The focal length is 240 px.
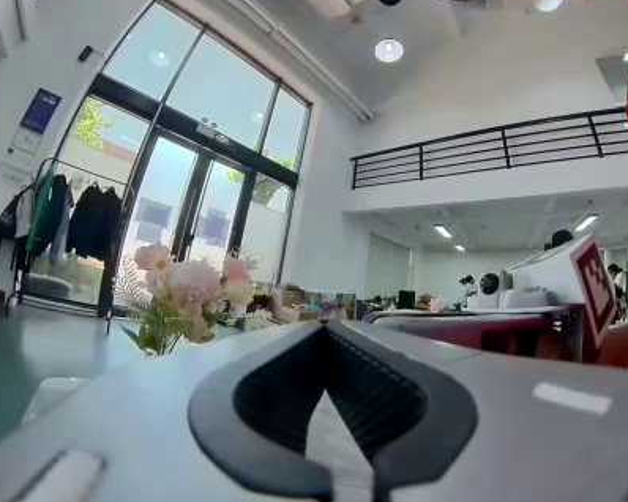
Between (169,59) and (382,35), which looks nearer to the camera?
(169,59)

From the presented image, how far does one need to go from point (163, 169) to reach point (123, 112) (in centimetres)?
89.6

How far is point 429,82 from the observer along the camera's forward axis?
3.847m

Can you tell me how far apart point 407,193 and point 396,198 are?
225 millimetres

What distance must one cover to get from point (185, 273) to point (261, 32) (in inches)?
183.75

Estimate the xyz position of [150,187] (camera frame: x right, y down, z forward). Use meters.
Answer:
(-2.055, -0.725, 2.589)

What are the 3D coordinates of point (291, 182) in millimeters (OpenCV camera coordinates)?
(-425, -1235, 4175)

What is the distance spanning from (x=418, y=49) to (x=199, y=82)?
14.896 feet

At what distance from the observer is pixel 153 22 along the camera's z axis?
6.789ft

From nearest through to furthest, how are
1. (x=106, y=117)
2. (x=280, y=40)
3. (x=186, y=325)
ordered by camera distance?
(x=186, y=325) < (x=106, y=117) < (x=280, y=40)

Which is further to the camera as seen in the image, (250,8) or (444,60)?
(444,60)

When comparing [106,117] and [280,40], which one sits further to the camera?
[280,40]

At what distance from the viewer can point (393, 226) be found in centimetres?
642.0

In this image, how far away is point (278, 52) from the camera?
3.318 m

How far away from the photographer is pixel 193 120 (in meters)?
2.790

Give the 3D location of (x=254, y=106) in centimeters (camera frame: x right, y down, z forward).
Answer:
(-105.6, -245.7, 357.0)

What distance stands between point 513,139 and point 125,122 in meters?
5.679

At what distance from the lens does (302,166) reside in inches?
168.55

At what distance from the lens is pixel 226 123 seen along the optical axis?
324.5cm

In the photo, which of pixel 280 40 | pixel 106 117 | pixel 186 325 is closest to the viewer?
pixel 186 325

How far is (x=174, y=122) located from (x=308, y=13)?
3408mm

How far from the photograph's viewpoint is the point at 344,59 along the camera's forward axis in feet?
14.082

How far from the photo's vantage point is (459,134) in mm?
3453
